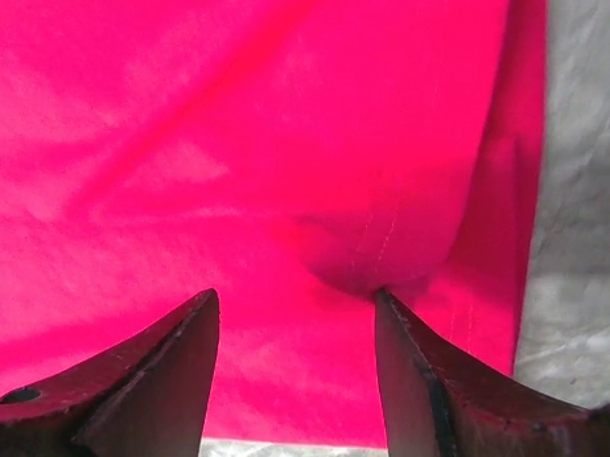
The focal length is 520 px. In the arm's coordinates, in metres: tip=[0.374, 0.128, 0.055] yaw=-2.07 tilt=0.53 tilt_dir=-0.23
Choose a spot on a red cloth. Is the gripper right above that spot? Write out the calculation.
Red cloth: pixel (136, 116)
Where the gripper would land: (314, 255)
Error right in the image ≈ -0.058 m
Error up in the image ≈ 0.048 m
Image right, in the arm's axes = (cos(yaw), sin(yaw)) = (cos(-2.07), sin(-2.07)) = (-0.479, -0.878)
Image up, in the arm's axes = (-sin(yaw), cos(yaw)) = (0.878, -0.479)
Move = error right × image right + error up × image up = -0.058 × (-0.479, -0.878) + 0.048 × (0.878, -0.479) = (0.070, 0.028) m
Goal = tip + move = (0.374, 0.128) + (0.070, 0.028) = (0.444, 0.156) m
Distance to move = √(0.070² + 0.028²) = 0.075 m
Lined up (within 0.02 m)? 0.075 ≥ 0.02, so no
